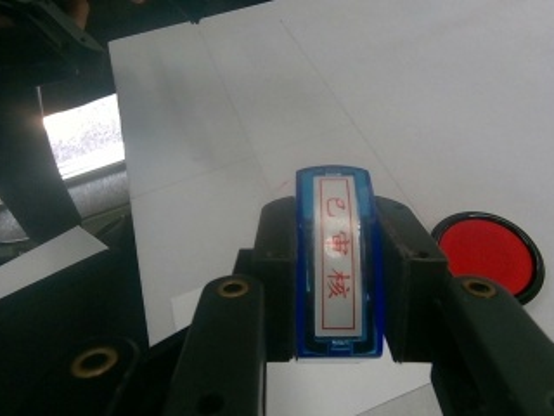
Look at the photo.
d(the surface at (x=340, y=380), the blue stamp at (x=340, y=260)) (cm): 15.2
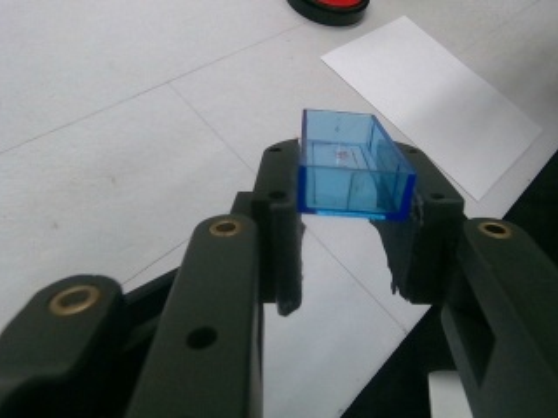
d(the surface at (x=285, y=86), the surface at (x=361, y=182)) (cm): 18.1
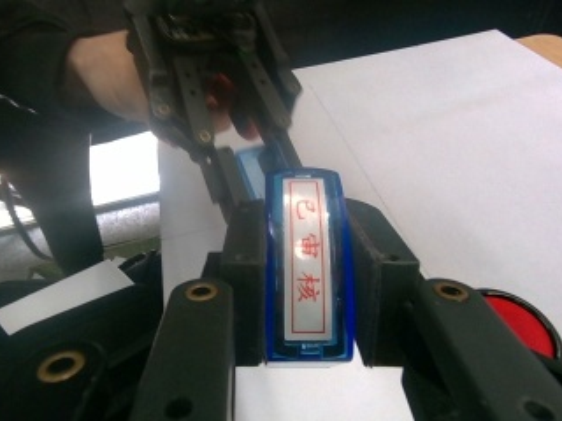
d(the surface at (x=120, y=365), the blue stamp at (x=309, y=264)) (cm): 4.4
